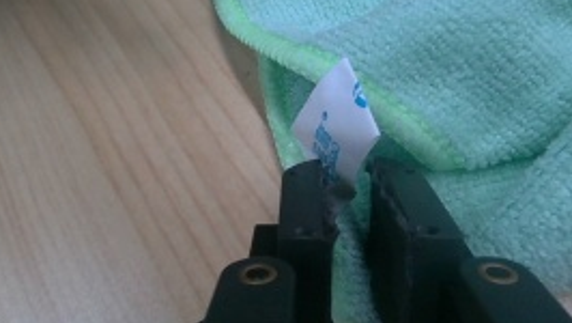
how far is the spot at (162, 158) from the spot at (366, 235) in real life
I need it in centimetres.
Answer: Around 6.6 cm
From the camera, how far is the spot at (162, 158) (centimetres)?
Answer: Around 13.2 cm
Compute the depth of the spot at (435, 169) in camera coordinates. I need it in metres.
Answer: Around 0.098 m
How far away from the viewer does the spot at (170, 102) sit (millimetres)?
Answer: Around 139 mm
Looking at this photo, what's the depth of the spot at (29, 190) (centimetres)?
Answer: Around 13.5 cm
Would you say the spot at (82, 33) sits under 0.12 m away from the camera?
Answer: No
